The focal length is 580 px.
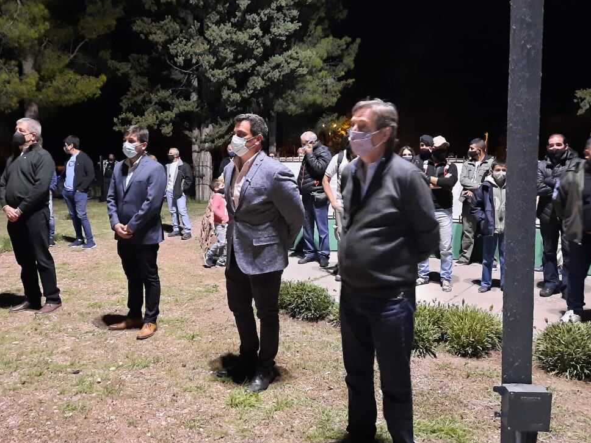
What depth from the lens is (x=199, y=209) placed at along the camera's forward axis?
19.4 meters

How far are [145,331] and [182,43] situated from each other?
648 inches

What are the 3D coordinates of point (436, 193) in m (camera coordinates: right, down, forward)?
(1.84, -0.37, 7.69)

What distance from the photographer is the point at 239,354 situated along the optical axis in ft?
17.7

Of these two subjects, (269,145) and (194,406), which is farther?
(269,145)

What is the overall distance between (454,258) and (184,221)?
5682 millimetres

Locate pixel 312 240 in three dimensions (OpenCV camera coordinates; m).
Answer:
(0.29, 0.31, 9.74)

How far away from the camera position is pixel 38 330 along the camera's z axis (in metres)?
6.20

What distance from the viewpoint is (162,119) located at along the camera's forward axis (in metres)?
21.1

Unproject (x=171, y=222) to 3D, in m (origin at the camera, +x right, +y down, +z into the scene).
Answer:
(-2.95, 0.02, 13.66)

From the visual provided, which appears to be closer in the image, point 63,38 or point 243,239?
point 243,239

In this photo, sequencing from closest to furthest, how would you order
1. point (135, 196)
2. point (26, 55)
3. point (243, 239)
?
point (243, 239) → point (135, 196) → point (26, 55)

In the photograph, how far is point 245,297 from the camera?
15.1 feet

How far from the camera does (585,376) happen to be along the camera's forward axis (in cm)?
496

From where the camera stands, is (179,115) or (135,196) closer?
(135,196)

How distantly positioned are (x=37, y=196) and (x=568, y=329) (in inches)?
215

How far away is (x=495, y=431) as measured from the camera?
4.08 meters

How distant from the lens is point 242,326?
471cm

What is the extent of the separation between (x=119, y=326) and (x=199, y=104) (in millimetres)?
16348

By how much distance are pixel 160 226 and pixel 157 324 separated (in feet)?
4.14

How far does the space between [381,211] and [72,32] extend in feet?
71.3

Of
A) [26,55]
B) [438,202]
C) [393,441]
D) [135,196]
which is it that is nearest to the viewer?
[393,441]

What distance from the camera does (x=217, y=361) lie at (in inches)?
210
